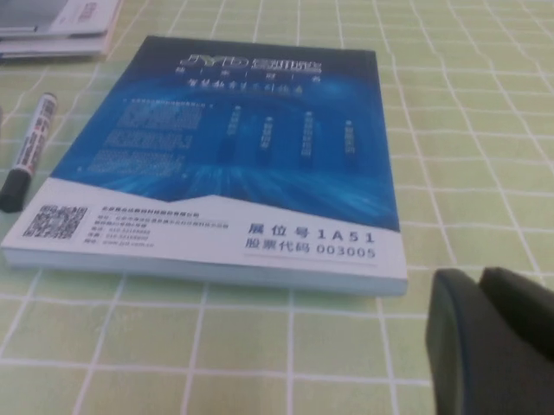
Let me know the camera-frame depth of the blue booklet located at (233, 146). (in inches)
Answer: 13.8 inches
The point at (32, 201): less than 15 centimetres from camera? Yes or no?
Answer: No
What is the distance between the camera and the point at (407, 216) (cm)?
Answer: 34.4 centimetres
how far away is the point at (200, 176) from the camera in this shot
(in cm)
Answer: 32.5 centimetres
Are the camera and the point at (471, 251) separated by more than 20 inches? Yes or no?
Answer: No
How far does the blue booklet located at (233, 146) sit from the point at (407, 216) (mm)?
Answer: 124 millimetres
